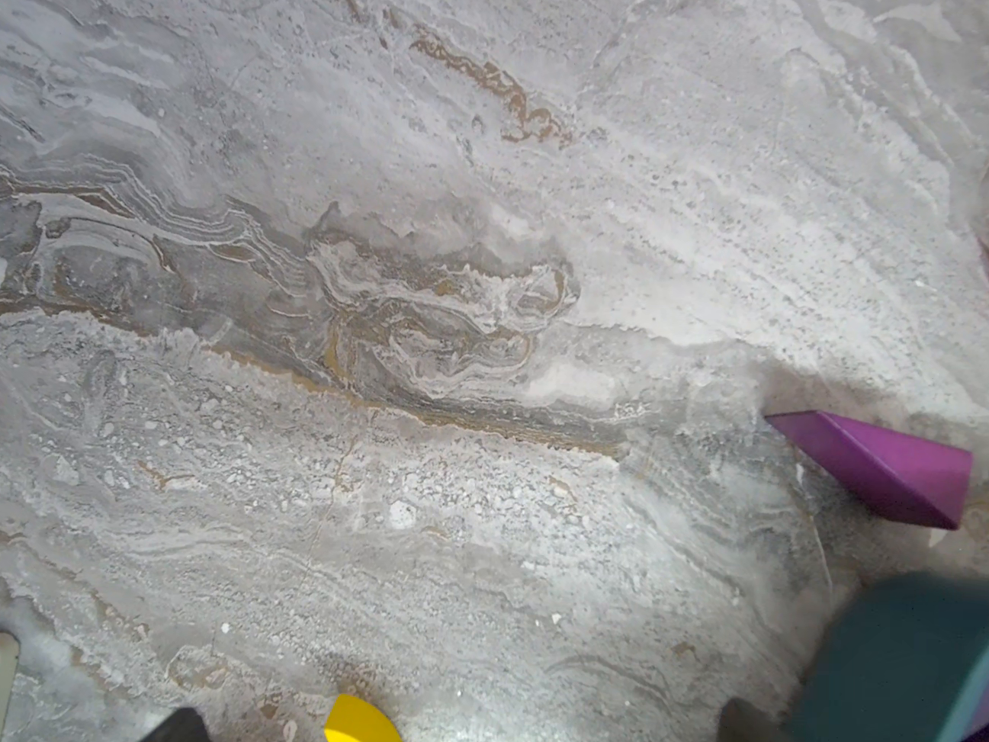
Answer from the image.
<question>Scanning this image right to left, as in Arabic, would you reach the teal storage bin at (914, 649) after or before the centre?</question>
<answer>Before</answer>
<question>If a curtain were drawn across the photo starting from the right edge, would the teal storage bin at (914, 649) be hidden before the centre is?</question>
<answer>Yes</answer>
